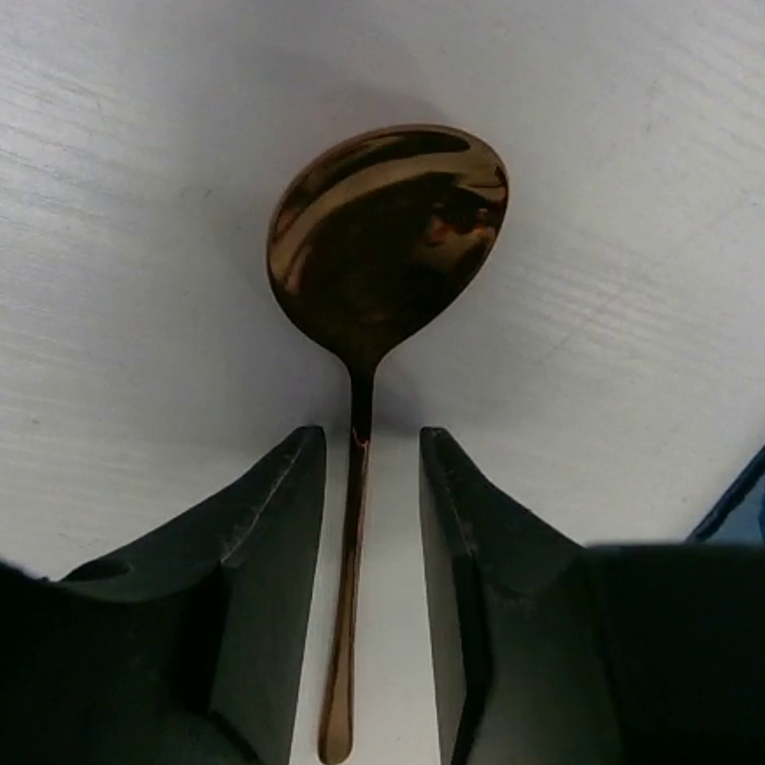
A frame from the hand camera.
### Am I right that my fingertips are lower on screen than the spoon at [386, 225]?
Yes.

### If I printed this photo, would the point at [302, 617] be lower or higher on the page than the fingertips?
The point at [302, 617] is lower in the photo.

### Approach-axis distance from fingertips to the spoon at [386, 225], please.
It's 0.7 centimeters.

